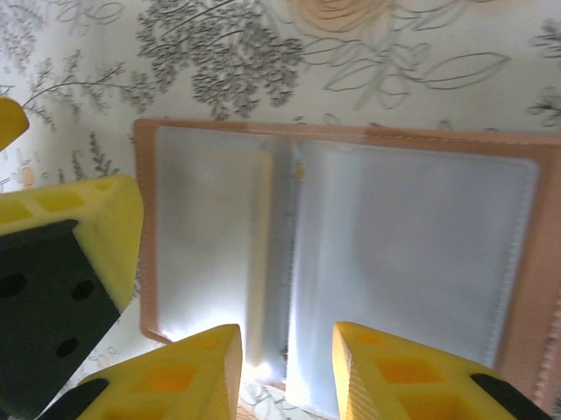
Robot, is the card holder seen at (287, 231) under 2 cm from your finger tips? no
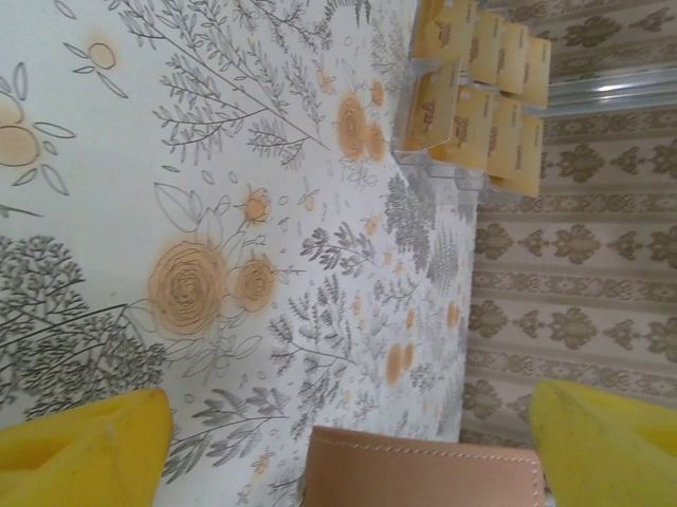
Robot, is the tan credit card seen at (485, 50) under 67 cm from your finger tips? yes
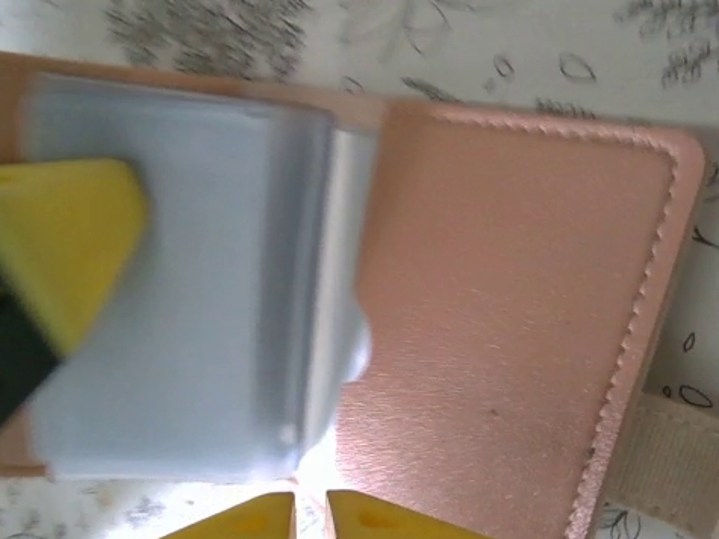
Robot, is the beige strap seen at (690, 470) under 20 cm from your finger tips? yes
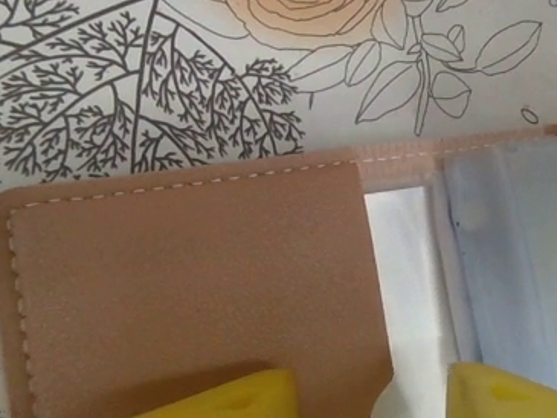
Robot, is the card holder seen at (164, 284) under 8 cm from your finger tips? yes
